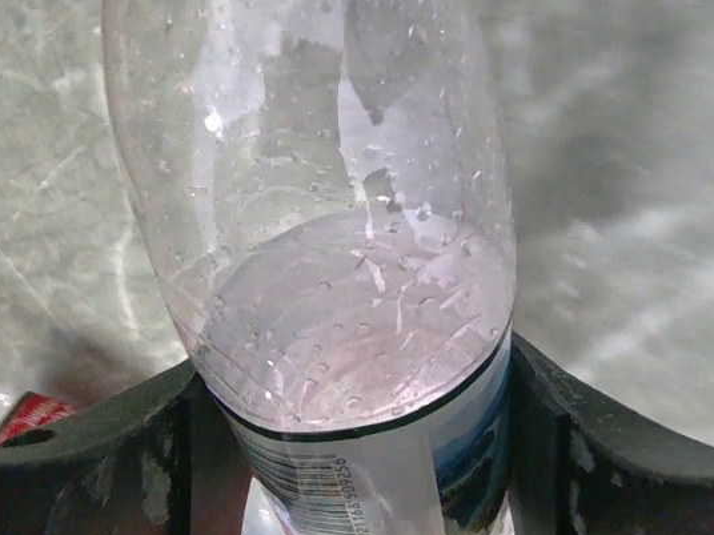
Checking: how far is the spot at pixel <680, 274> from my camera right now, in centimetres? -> 15.7
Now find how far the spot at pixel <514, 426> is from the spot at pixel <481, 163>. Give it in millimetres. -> 73
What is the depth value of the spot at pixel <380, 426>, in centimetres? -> 9.2
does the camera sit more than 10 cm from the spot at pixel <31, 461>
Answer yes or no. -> No
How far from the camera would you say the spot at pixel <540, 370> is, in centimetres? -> 10.6
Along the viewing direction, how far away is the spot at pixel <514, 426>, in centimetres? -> 10.7
